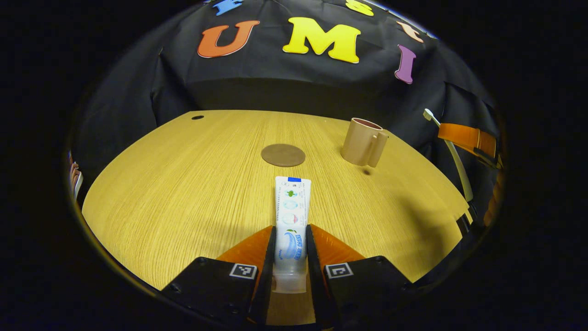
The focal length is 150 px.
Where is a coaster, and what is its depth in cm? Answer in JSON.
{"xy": [280, 154], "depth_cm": 29.3}
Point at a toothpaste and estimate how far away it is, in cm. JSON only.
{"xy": [292, 187], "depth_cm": 15.9}
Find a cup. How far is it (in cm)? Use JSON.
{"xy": [366, 138], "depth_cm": 26.2}
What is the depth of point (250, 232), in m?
0.147
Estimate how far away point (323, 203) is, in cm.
20.1
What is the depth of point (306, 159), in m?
0.293
